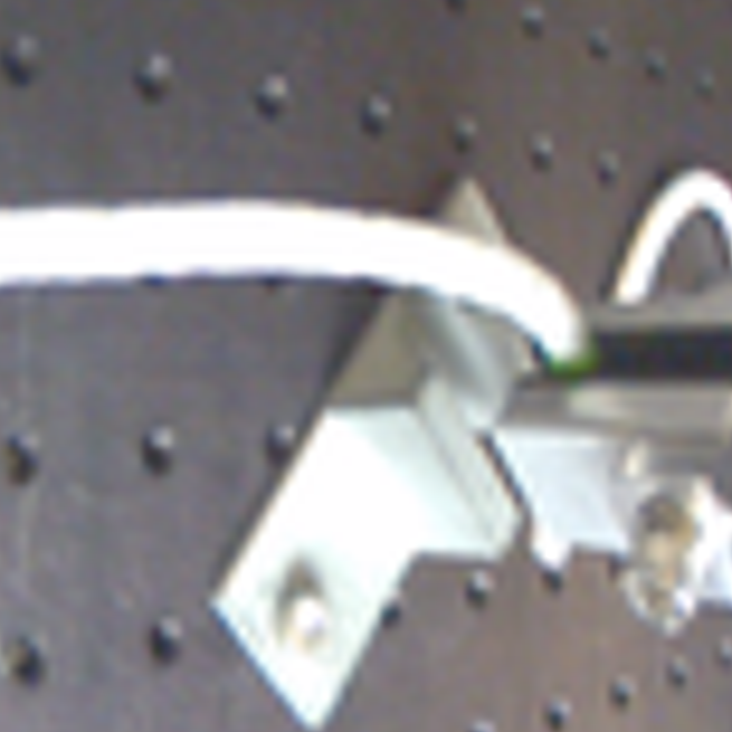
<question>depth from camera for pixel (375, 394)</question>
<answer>18.3 cm</answer>
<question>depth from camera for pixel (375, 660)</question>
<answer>19.4 cm</answer>
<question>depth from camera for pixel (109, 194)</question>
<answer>16.5 cm</answer>
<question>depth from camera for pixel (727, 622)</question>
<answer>27.0 cm</answer>
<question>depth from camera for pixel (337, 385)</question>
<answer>19.1 cm</answer>
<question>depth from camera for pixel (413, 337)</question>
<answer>19.3 cm</answer>
